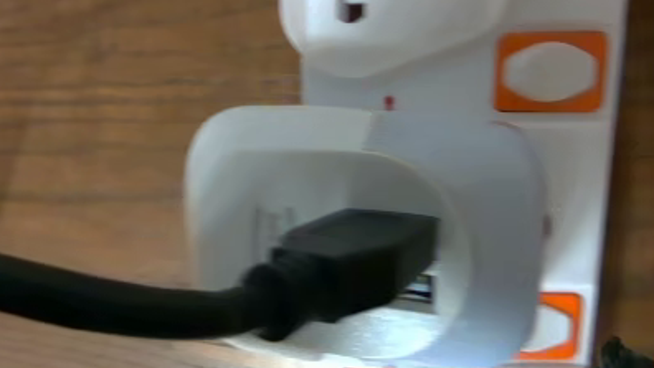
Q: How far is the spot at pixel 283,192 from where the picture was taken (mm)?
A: 92mm
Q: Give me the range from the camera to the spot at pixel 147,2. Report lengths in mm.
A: 165mm
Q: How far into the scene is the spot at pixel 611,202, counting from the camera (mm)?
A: 128mm
